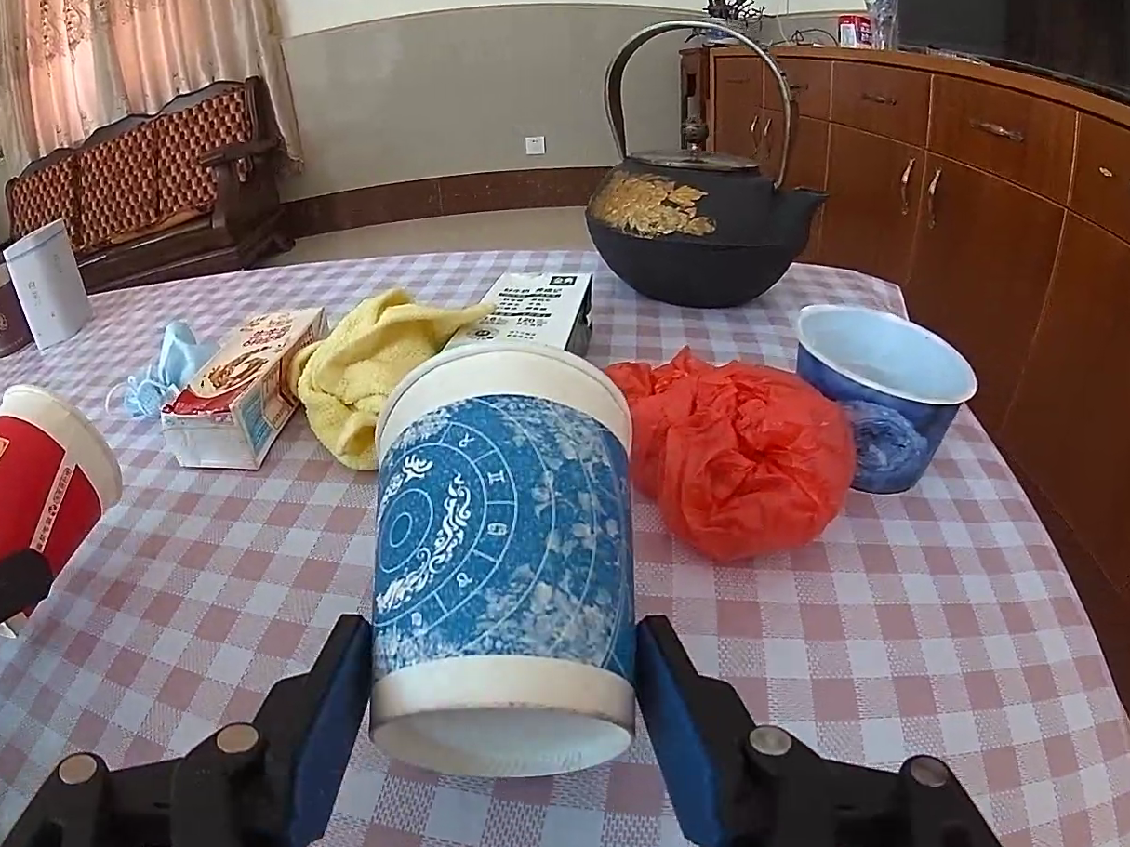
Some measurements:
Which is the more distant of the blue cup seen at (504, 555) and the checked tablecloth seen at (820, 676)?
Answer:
the checked tablecloth
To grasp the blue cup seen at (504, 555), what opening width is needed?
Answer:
about 5.2 centimetres
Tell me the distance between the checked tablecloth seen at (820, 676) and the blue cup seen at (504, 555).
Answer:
about 11.3 centimetres
